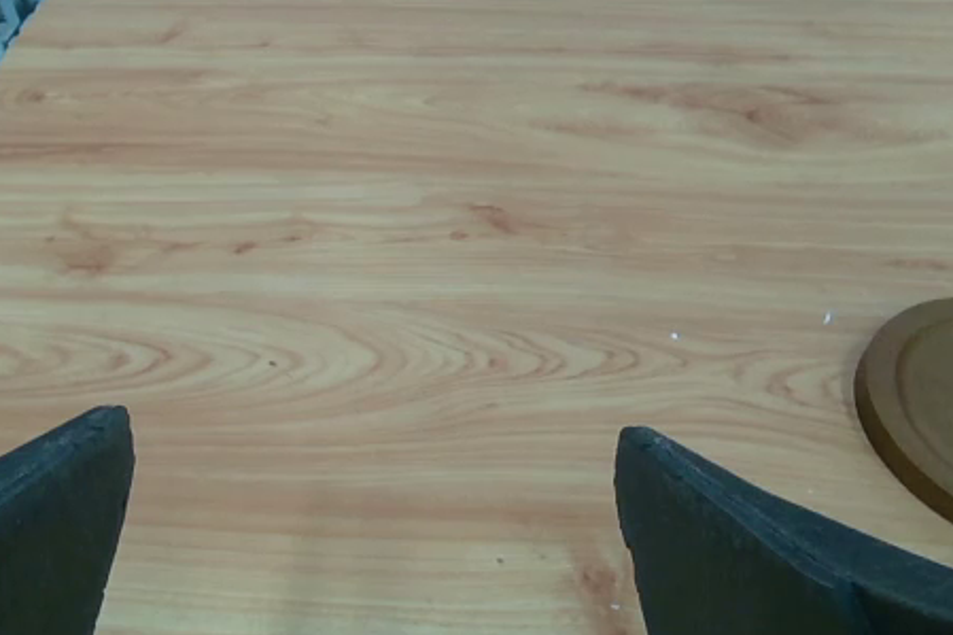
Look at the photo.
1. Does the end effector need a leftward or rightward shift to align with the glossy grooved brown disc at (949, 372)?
My answer: right.
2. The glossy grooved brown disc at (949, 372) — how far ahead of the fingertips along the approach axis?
Still 106 mm.
